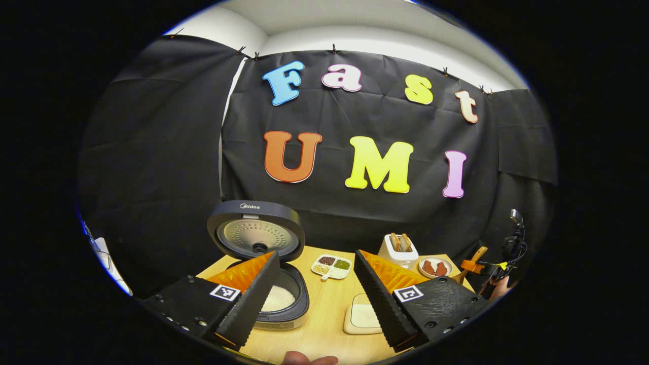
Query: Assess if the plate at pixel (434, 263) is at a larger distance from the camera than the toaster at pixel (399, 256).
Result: Yes
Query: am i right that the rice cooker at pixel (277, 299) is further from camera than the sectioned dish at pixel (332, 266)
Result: No
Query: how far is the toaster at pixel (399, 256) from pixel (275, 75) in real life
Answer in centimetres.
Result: Estimated: 120.8 cm.
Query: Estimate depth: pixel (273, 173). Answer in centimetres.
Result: Roughly 82.3 cm from the viewpoint.
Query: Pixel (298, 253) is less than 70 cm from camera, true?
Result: Yes
